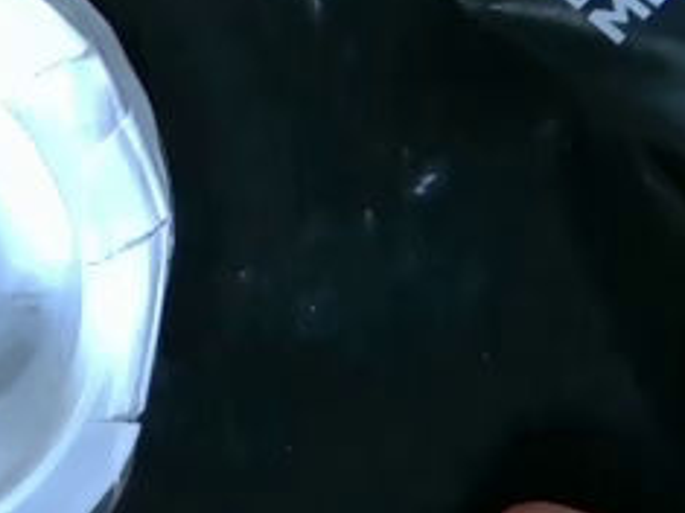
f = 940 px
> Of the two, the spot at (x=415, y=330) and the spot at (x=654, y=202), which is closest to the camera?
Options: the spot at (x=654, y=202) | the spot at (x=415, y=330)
the spot at (x=654, y=202)
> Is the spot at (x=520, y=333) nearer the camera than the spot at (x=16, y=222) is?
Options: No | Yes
No
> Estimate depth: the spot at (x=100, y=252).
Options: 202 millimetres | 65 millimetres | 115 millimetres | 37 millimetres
115 millimetres
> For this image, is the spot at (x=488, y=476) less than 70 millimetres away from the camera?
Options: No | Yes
No
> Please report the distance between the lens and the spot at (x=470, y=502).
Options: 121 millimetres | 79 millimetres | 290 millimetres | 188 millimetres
188 millimetres
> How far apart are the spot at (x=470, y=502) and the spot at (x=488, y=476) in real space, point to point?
6 millimetres
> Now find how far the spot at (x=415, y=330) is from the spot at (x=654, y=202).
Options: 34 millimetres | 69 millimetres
69 millimetres
